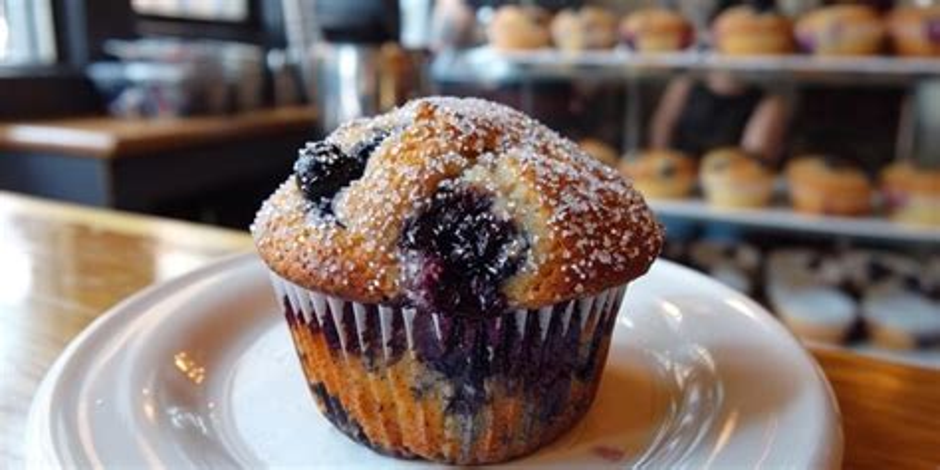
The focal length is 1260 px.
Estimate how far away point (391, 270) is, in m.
0.24
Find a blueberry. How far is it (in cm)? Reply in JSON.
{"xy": [459, 254], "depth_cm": 24.3}
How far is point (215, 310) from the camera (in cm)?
31.1
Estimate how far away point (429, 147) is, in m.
0.26
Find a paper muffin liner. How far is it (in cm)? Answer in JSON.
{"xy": [451, 373], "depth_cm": 25.4}
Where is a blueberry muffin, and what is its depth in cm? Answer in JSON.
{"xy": [455, 276], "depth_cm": 24.1}
